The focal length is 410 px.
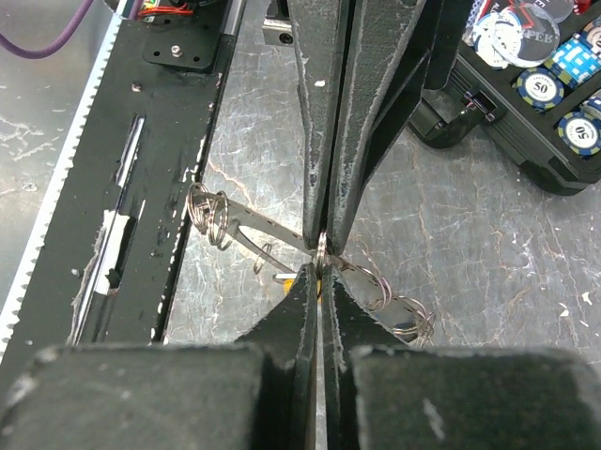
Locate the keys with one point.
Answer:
(289,277)

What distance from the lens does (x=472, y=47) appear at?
349 mm

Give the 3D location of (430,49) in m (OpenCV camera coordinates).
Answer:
(0.047, -0.063, 0.142)

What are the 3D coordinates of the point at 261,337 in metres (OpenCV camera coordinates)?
(-0.008, 0.023, 0.083)

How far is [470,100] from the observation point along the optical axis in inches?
13.30

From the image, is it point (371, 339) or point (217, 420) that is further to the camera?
point (371, 339)

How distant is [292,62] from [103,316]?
293 millimetres

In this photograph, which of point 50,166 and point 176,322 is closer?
point 176,322

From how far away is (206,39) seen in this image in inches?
16.12

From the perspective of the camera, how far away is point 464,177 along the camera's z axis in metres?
0.369

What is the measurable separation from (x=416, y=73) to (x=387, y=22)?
0.049 metres

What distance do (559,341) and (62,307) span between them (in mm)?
411

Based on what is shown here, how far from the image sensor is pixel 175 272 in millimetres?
352

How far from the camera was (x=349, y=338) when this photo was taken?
0.081 m

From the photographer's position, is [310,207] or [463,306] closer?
[310,207]

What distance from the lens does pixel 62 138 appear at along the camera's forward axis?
38.9 cm

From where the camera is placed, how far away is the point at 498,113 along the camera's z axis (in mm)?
329

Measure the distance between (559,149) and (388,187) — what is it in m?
0.141
